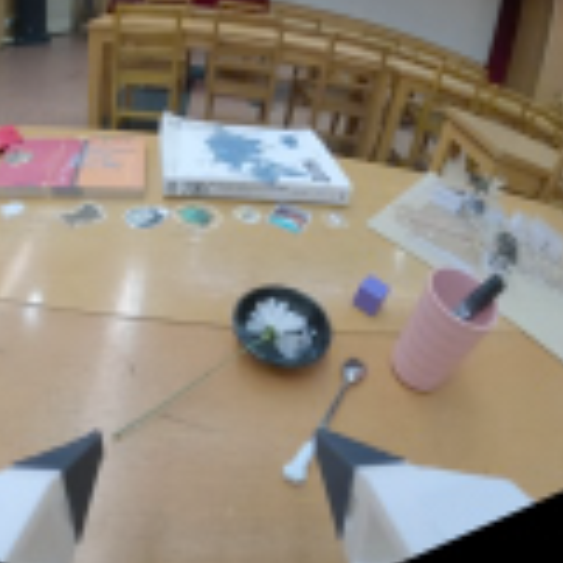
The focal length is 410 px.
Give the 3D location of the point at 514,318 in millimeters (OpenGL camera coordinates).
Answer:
(340, -60, -513)

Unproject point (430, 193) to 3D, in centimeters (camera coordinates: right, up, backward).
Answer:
(29.2, 16.1, -73.5)

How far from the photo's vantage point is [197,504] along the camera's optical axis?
25.9 centimetres

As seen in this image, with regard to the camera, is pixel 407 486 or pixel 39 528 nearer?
pixel 39 528

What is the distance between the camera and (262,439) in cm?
31.3

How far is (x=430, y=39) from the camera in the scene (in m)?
5.545

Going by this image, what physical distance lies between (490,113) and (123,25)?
2.371 meters

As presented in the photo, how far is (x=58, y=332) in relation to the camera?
0.332 metres

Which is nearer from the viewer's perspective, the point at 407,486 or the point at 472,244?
the point at 407,486

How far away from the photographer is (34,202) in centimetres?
46.1

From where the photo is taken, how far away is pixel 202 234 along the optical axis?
0.489 metres

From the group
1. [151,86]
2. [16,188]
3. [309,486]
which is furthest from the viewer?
[151,86]

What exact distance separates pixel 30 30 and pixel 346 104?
4.584 m

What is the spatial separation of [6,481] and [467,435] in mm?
396

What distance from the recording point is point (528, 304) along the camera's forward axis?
0.546m

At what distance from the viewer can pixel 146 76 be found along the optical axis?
191.5 centimetres

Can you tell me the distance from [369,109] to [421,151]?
588mm

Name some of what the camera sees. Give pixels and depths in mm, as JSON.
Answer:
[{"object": "paper sheet", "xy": [495, 244], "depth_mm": 556}, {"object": "small purple block", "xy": [369, 295], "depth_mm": 442}, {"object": "pink cup", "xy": [439, 337], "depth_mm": 338}, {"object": "small dark bowl", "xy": [248, 341], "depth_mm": 355}, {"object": "white spoon", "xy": [328, 416], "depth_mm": 338}, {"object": "white flower", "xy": [281, 328], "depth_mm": 355}]
